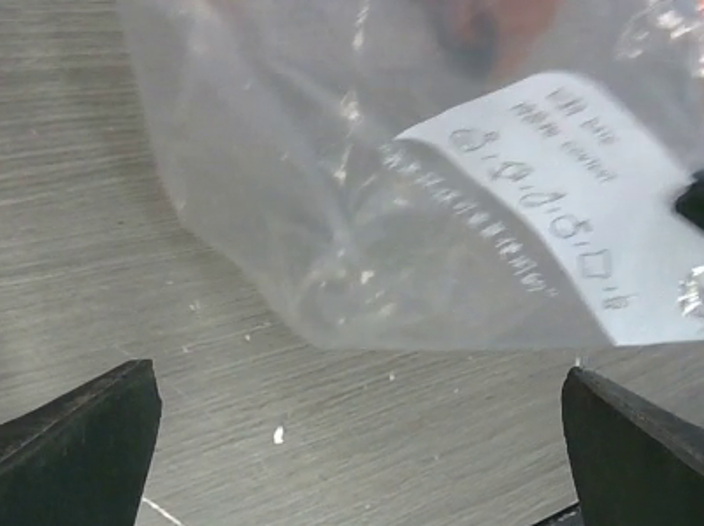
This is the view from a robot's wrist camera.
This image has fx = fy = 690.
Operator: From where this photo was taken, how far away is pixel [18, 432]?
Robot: 4.0 in
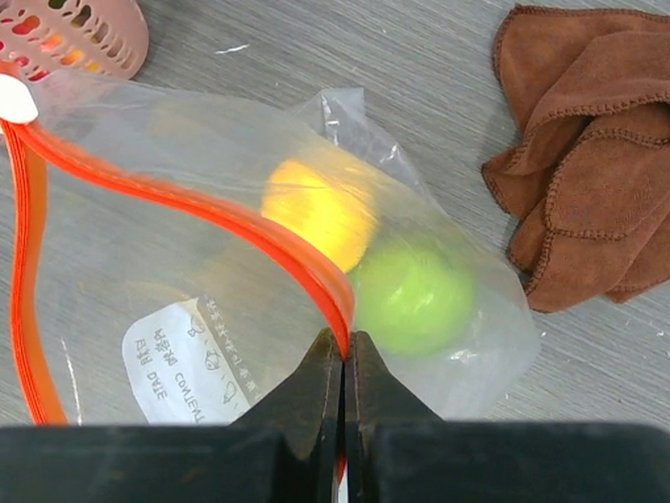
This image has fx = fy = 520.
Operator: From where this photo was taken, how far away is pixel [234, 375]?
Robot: 14.4 in
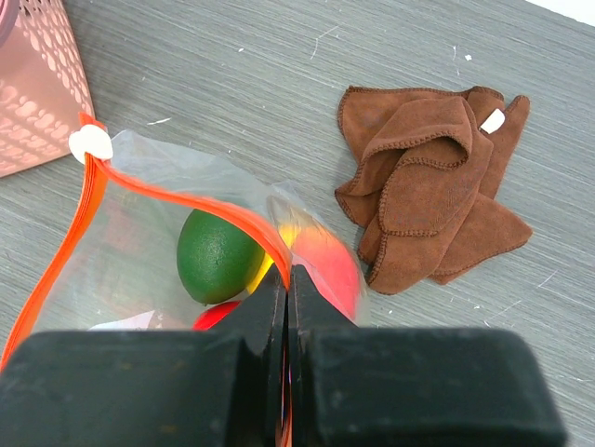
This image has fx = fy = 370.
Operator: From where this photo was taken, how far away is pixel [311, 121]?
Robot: 15.6 in
